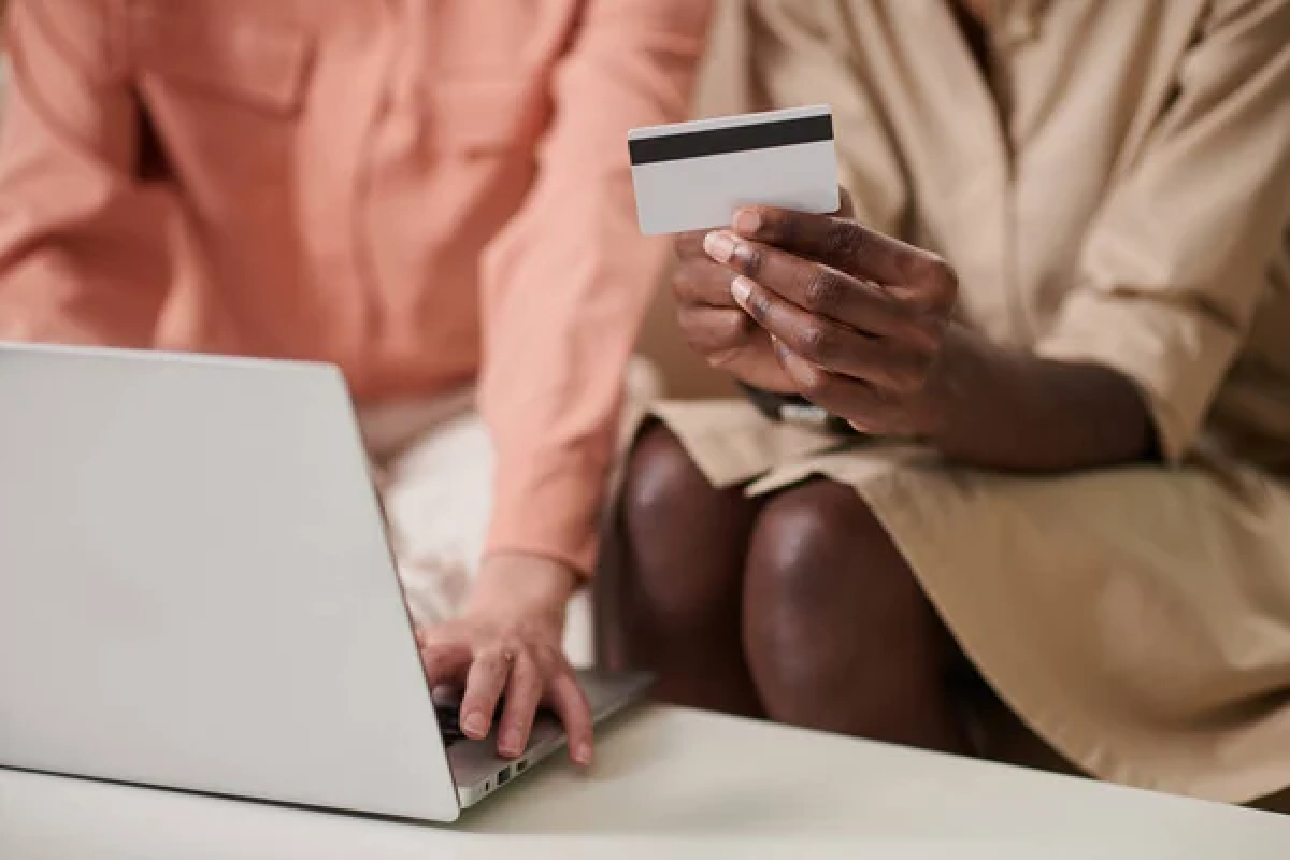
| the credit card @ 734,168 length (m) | 0.084 |
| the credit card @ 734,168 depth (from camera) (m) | 0.977 |
